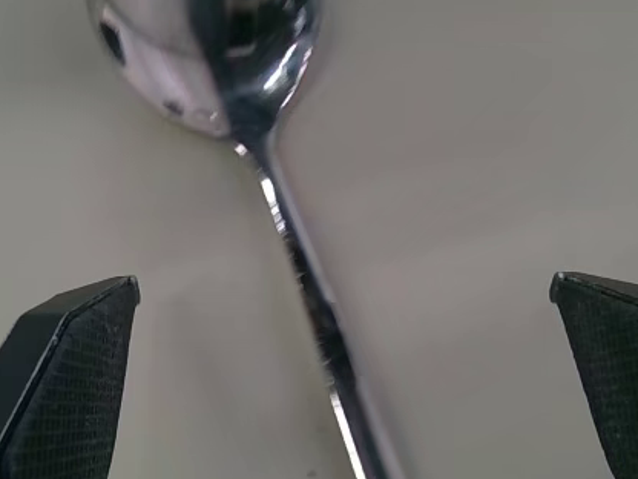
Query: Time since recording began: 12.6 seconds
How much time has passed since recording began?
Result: 12.6 seconds
Query: Is the separation between the spoon at 226,56 and the camera under 17 cm? Return a boolean.
Result: True
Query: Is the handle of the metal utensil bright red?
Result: No, it's silver.
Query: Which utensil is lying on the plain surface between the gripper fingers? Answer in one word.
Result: Spoon
Query: checking depth order, the surface at 566,324 or the surface at 336,215 nearer the camera?
Result: surface at 566,324
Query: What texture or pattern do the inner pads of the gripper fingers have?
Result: A fine grid-like texture.
Query: The spoon at 226,56 to the surface at 566,324, how far? In centimeters, please. Digits only.
Result: 7.6
